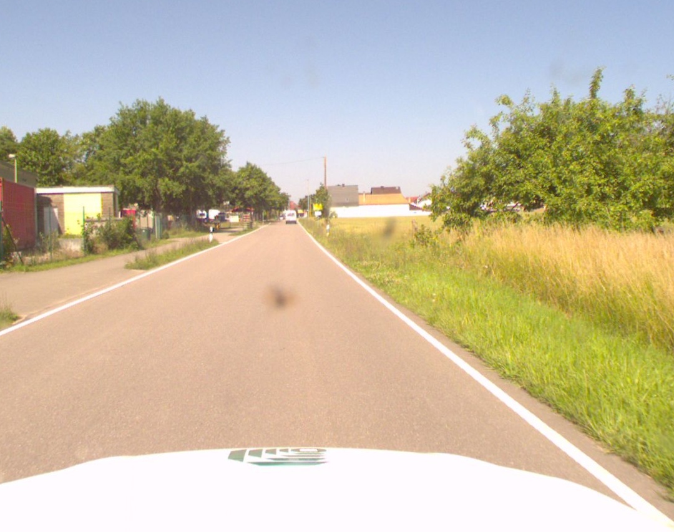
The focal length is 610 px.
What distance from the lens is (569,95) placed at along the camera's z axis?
17.6 m

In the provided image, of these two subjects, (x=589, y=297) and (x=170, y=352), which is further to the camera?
(x=589, y=297)

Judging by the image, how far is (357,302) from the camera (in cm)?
1110

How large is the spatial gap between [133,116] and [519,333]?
58348 millimetres

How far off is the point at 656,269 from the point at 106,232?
23.2 m

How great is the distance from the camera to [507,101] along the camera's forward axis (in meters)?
18.8

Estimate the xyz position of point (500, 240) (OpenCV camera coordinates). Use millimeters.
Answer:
(3327, -564, 13223)

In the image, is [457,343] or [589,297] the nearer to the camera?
[457,343]

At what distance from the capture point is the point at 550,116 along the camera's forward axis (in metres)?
18.0

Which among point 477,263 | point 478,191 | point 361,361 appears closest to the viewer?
point 361,361

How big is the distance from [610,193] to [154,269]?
1298 centimetres

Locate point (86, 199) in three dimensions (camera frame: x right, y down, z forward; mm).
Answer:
(-18498, -4794, 42111)

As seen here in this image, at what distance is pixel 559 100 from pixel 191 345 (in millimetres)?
14659

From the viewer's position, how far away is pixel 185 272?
17.3 meters

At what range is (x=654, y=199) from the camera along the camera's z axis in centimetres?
1720

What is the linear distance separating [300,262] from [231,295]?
878cm

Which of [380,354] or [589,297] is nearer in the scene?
[380,354]

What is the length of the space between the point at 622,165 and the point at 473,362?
12.8m

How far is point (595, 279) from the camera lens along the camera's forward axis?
9.02m

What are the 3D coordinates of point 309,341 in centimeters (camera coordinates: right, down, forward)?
(-39, 91, 758)

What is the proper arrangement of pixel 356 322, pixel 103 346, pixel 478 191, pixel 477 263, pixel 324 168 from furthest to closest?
pixel 324 168 → pixel 478 191 → pixel 477 263 → pixel 356 322 → pixel 103 346

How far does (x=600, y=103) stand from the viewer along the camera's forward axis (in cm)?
1739

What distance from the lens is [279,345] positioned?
23.8ft
